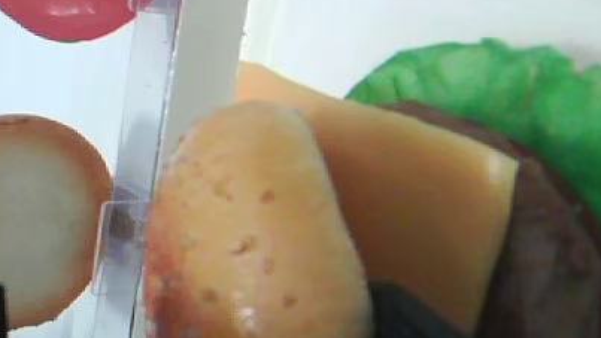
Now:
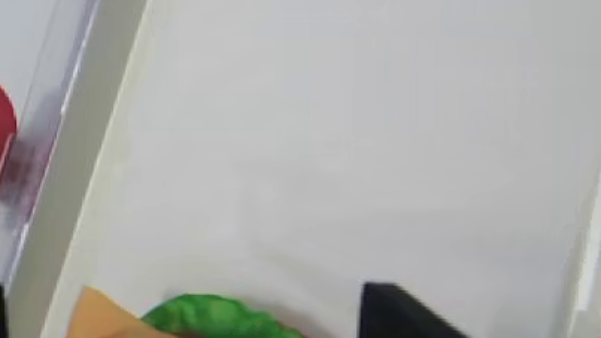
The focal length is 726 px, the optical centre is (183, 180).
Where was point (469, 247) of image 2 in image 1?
out of view
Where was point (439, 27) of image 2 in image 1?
out of view
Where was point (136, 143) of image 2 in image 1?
out of view
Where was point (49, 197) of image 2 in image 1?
out of view
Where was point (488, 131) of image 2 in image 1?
out of view
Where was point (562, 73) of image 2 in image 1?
out of view
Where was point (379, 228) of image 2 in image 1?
out of view
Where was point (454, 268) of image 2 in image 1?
out of view
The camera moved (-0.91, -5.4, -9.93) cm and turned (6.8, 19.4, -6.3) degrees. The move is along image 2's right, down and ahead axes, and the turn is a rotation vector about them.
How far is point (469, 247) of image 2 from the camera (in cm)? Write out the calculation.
Same point in image 1: out of view, so can't triangulate
Depth ~ 26.5 cm
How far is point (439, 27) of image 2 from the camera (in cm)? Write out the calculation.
Same point in image 1: out of view, so can't triangulate
Depth ~ 28.5 cm
